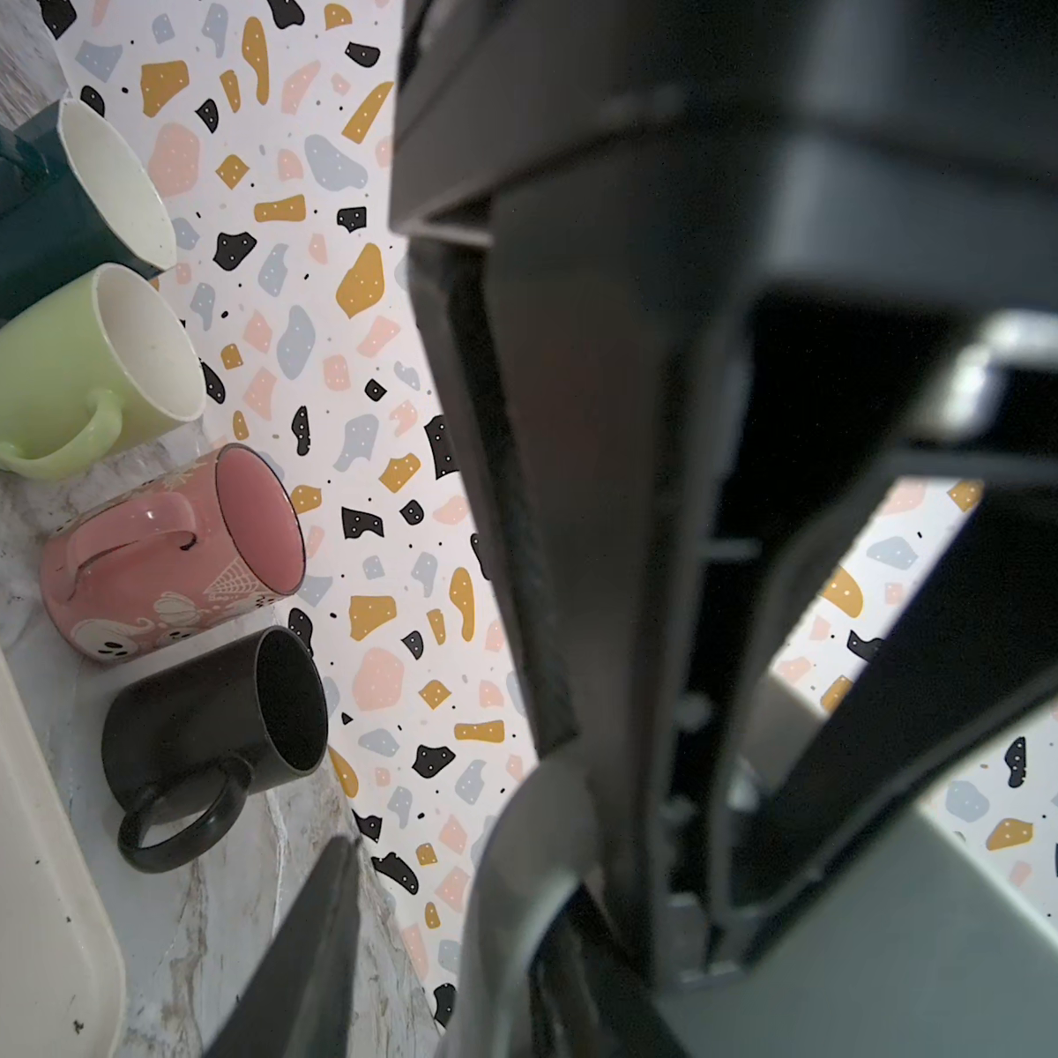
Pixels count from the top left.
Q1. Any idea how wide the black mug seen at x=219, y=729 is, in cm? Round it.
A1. About 9 centimetres, judging by the image.

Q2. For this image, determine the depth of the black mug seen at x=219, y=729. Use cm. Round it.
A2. It's about 31 centimetres away.

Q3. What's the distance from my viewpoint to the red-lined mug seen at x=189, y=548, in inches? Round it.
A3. About 12 inches from the camera.

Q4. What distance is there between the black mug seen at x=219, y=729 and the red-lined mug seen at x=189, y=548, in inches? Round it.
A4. I'd say 4 inches.

